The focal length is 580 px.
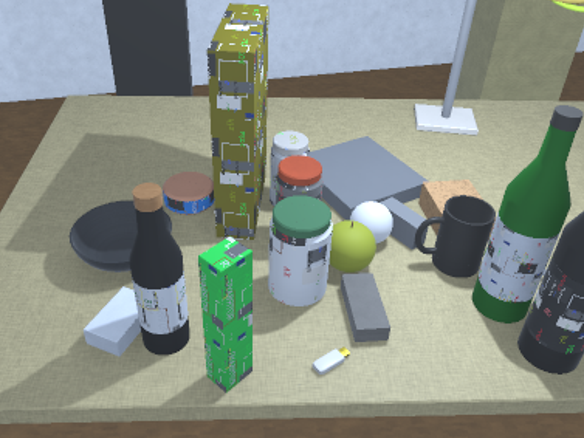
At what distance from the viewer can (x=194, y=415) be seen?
68.3 centimetres

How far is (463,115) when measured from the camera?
124.4cm

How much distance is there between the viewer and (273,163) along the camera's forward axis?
3.032 ft

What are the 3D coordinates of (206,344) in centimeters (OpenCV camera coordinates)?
(-9.7, 14.3, 66.3)

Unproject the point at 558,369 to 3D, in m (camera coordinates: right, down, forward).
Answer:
(0.330, 0.186, 0.724)

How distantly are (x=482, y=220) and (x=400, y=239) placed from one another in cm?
12.9

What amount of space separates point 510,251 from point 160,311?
43.5cm

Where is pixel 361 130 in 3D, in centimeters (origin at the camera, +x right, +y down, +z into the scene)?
(14.5, -18.4, 120.3)

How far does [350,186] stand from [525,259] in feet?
1.117

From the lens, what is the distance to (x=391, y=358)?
73.8cm

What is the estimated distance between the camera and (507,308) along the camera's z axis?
778mm

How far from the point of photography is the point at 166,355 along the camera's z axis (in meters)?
0.727

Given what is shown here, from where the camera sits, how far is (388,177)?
1012 millimetres

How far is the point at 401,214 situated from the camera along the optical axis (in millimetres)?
907

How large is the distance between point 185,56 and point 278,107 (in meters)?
0.701

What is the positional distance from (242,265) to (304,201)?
0.651 feet

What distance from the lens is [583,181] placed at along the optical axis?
1.082 metres
